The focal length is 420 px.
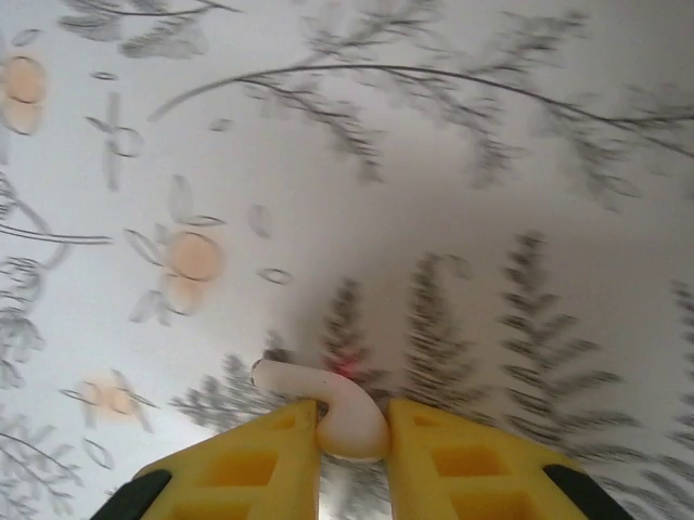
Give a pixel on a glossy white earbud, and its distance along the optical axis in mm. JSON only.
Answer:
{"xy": [348, 429], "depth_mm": 87}

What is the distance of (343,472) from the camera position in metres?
0.10

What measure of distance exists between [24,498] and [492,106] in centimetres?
15.5

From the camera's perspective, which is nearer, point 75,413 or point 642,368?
point 642,368

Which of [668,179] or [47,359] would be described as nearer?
[668,179]

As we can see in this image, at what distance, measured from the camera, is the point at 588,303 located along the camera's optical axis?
82 mm

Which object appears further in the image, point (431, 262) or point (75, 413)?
point (75, 413)

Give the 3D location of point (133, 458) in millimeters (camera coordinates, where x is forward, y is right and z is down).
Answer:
(107, -55, 51)

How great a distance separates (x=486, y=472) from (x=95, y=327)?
0.307 ft

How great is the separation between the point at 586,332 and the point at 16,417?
142 millimetres

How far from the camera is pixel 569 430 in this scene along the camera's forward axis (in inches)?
3.40

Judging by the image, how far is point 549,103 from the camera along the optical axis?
78 mm

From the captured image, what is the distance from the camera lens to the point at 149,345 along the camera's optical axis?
0.333 feet

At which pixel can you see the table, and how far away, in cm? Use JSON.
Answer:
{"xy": [455, 195], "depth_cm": 8.4}

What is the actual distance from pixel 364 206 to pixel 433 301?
0.02m

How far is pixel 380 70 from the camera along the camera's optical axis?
0.272 ft

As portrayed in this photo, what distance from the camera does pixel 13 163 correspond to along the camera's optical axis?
10.1 centimetres

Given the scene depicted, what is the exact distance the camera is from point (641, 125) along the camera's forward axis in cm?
7.6

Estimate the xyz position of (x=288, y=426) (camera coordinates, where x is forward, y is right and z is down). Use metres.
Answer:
(0.081, -0.012, 0.032)
